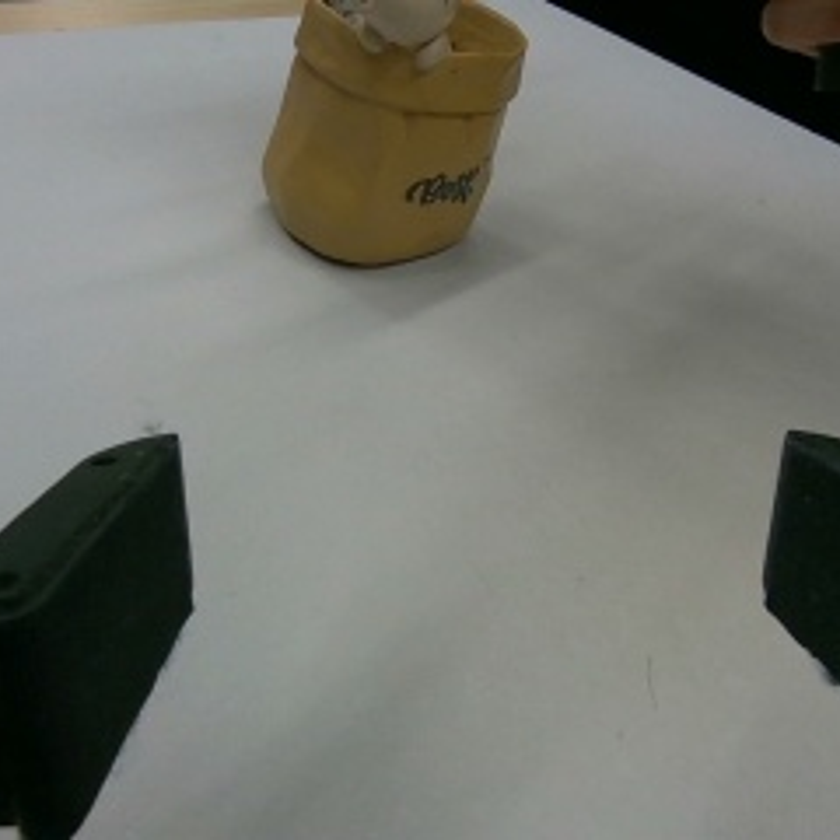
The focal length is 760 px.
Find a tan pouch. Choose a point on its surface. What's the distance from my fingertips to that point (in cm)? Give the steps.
Where the fingertips would meet: pixel (484, 470), depth ≈ 11.4 cm
Tan pouch: pixel (376, 169), depth ≈ 25.0 cm
Ahead = object depth − fingertip depth = 25.0 − 11.4 = 13.6 cm
Right of the fingertips ≈ -2.4 cm
Down from the fingertips ≈ -9.0 cm
Total distance = √(ahead² + right² + down²) = √(13.6² + (-2.4)² + (-9.0)²) = 16.5 cm
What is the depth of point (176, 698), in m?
0.15
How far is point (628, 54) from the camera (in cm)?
57.3
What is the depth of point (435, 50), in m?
0.23
